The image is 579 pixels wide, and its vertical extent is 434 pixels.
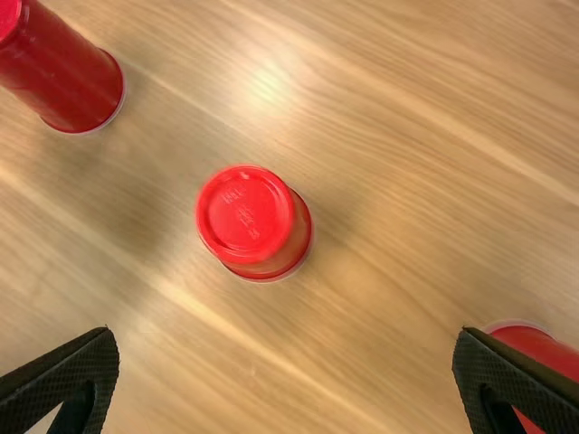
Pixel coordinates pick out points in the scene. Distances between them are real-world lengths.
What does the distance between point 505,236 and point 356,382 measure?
0.19 meters

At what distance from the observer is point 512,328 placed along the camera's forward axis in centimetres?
30.8

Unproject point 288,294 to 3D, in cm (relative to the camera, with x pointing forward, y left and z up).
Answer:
(32.3, -0.4, -7.0)

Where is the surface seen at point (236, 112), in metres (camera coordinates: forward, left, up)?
(0.345, 0.046, 0.104)

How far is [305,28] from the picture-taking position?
35.3 cm

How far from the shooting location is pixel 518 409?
0.225 ft

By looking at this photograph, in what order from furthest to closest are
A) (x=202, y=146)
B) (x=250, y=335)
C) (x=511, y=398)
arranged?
(x=202, y=146), (x=250, y=335), (x=511, y=398)

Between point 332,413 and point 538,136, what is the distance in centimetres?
32.2

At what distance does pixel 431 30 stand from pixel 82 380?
0.40m

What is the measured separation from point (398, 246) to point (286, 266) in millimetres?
109

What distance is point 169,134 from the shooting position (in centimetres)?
34.6

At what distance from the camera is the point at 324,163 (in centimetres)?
33.6

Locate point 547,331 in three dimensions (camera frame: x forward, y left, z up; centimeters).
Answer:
(31.0, -23.6, -10.1)

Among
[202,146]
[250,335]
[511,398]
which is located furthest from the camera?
[202,146]

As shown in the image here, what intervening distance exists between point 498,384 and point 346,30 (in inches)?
14.06

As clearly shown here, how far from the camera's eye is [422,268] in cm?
32.1

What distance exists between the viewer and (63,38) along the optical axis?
0.28m

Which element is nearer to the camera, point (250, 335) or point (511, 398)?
point (511, 398)

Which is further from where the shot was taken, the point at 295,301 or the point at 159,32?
the point at 159,32

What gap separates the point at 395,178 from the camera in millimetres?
331

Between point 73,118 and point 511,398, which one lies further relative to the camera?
point 73,118

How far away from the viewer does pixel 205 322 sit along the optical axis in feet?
1.06

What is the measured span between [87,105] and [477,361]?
35.9cm
